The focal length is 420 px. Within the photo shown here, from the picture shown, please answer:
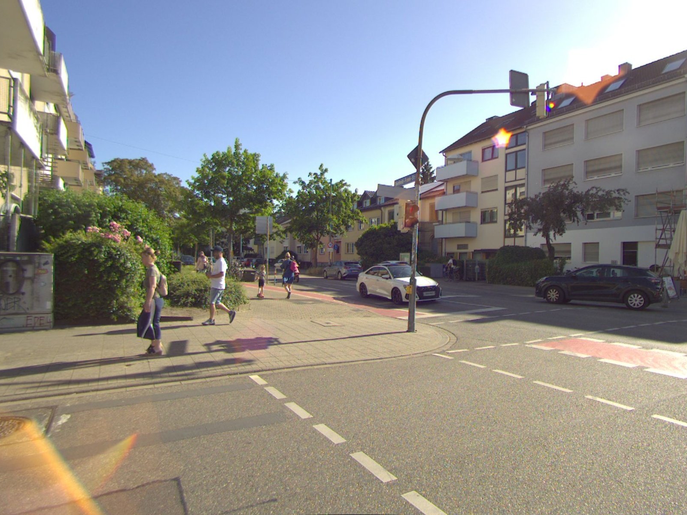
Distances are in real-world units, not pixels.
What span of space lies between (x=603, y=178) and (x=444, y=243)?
54.2 ft

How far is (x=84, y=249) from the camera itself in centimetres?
874

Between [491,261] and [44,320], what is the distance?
974 inches

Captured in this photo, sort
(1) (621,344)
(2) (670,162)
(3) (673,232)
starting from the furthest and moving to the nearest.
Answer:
(2) (670,162) → (3) (673,232) → (1) (621,344)

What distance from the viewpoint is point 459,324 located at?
10.4m

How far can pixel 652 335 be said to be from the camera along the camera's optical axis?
8.44m

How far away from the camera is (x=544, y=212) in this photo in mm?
25328

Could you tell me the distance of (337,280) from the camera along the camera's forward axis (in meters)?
25.3

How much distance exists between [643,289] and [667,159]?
53.1 feet

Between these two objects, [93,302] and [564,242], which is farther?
[564,242]

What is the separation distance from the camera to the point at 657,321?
33.9 ft

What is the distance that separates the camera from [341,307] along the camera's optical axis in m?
12.7

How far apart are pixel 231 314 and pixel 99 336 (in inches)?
107

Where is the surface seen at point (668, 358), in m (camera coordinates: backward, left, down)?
(-6.59, -5.20, 1.55)

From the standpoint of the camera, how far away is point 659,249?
25.3m

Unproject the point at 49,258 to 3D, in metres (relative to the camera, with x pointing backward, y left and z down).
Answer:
(-8.47, 5.76, 0.01)

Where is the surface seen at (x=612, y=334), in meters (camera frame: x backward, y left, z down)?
(-8.59, -5.59, 1.53)

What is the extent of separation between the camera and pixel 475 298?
1600 cm

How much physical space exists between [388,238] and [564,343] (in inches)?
1277

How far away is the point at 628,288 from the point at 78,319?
16.1 meters

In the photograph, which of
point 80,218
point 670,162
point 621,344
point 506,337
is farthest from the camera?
point 670,162

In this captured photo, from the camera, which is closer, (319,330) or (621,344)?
(621,344)
